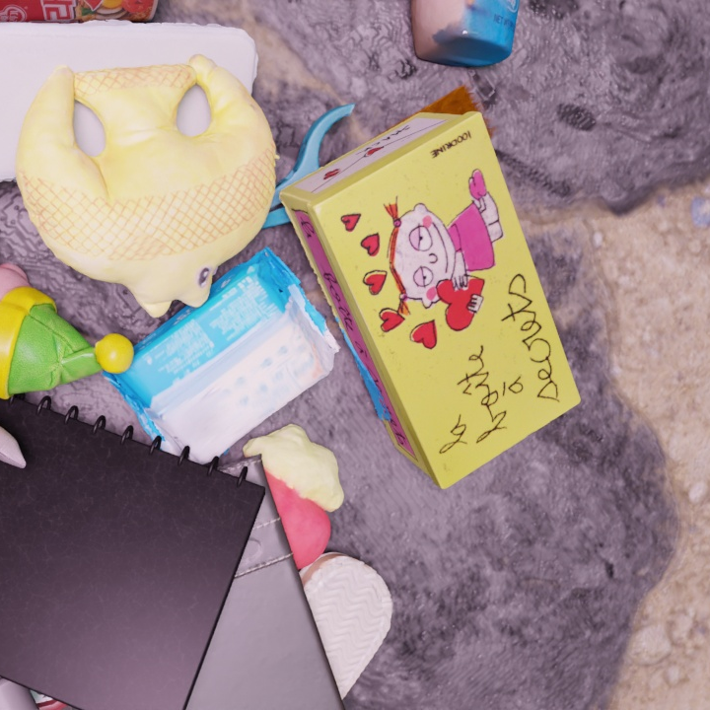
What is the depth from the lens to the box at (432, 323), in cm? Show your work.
Opposite edges: (372, 138), (512, 447)
Physical span across the view ≈ 22.5 cm
Apparent span = √((512 − 372)² + (447 − 138)²) = 339 px
Focal length ≈ 900 px
Depth = focal length × physical span / apparent span = 900 × 22.5 / 339 = 59.7 cm
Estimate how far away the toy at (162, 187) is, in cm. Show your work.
Opposite edges: (16, 179), (277, 179)
Physical span across the view ≈ 15.8 cm
Apparent span = 277 − 16 = 261 px
Depth = focal length × physical span / apparent span = 900 × 15.8 / 261 = 54.5 cm
